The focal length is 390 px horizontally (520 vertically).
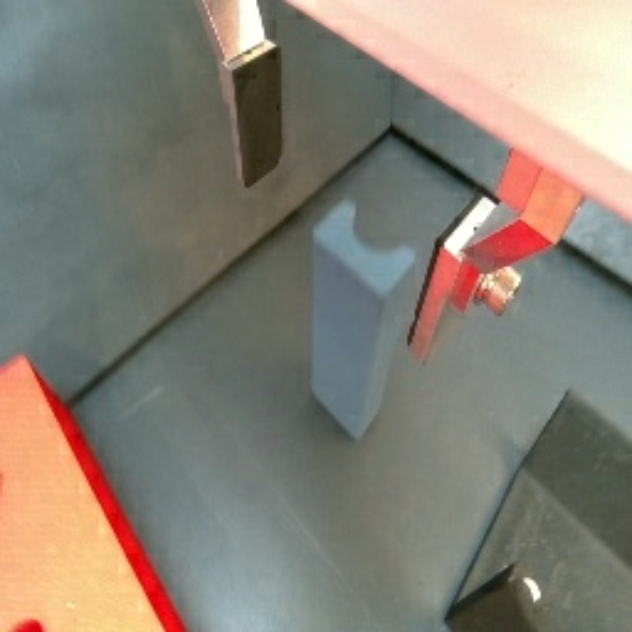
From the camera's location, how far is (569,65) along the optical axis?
0.061 metres

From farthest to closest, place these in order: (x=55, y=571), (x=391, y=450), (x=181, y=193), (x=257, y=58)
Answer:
(x=181, y=193)
(x=391, y=450)
(x=55, y=571)
(x=257, y=58)

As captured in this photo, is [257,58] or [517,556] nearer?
[257,58]

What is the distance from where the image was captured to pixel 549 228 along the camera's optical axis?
89 mm

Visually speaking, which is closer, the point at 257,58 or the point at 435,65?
the point at 435,65

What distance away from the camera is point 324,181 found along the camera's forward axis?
0.323 meters

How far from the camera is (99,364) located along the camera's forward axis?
238mm

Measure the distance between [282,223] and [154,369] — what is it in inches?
5.01

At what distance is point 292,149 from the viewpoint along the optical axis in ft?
0.999

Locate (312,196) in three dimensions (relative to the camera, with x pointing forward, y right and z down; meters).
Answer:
(0.319, 0.003, -0.076)

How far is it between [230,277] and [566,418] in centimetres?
21.9

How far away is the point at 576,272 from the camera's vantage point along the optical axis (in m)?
0.288

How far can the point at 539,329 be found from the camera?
0.264m

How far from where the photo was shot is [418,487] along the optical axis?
0.704 feet

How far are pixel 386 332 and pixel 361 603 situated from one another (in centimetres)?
10.2

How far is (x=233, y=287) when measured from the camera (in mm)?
281

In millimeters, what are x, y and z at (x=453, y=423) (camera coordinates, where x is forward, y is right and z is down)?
(233, 87, 47)

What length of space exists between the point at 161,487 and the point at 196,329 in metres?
0.082

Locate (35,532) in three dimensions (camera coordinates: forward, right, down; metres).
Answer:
(0.155, -0.111, 0.065)

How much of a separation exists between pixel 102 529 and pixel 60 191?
0.152m

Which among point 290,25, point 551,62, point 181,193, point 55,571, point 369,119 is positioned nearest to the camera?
point 551,62

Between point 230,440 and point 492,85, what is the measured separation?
0.647ft
